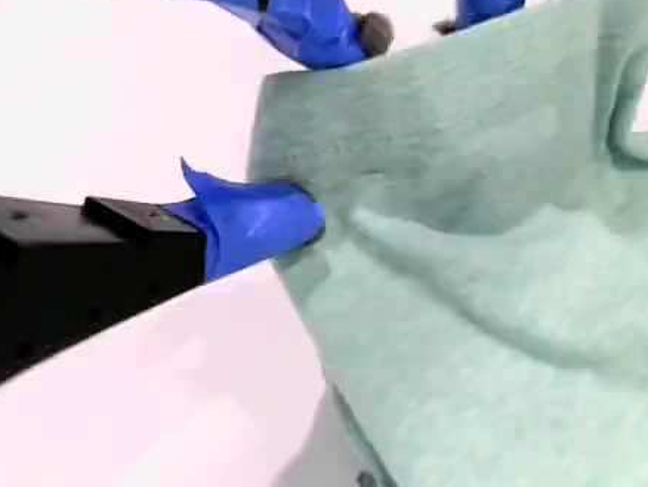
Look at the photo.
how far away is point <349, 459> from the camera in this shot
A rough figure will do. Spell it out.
Nineteen centimetres.

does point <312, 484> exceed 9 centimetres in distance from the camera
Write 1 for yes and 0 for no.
1

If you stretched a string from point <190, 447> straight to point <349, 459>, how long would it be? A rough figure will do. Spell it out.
Six centimetres.

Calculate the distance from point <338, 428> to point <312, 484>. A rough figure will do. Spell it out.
Two centimetres.

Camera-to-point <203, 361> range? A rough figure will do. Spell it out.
Twenty-four centimetres.

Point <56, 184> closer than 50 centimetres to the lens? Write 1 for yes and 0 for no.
1

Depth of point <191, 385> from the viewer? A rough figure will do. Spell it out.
Twenty-three centimetres.

